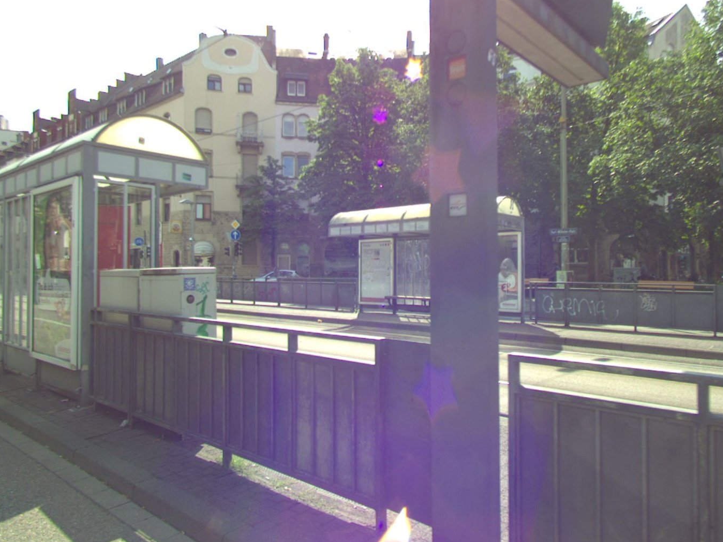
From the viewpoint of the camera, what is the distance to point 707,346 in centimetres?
859

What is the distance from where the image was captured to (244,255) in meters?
44.3

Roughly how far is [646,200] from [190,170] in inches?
935

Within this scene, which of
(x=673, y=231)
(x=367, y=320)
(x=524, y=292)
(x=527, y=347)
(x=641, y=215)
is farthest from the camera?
(x=641, y=215)

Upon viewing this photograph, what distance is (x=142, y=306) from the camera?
462 cm

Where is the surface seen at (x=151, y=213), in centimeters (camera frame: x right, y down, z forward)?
(-226, -61, 583)

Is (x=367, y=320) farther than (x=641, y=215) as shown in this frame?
No

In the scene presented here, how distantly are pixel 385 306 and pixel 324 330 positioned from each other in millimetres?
2882

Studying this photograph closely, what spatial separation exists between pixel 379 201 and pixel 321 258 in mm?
18065

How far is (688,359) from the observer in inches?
327

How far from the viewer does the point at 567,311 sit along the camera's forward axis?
11.8m

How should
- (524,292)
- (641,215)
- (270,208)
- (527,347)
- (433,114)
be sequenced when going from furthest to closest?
1. (270,208)
2. (641,215)
3. (524,292)
4. (527,347)
5. (433,114)

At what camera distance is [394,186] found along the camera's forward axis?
96.7 feet

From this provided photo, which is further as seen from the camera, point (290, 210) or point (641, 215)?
point (290, 210)

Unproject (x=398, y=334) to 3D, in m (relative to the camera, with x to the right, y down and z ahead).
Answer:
(0.83, 1.37, 11.89)

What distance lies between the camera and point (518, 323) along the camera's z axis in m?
12.3

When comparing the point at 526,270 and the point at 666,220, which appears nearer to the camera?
the point at 526,270

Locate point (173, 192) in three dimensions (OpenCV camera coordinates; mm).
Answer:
(-2339, -956, 6710)

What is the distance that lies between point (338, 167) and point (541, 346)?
2032 cm

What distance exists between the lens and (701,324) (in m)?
10.0

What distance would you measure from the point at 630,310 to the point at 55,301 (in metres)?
10.2

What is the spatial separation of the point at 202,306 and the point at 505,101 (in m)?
2.94

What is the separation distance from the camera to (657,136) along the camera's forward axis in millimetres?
20989
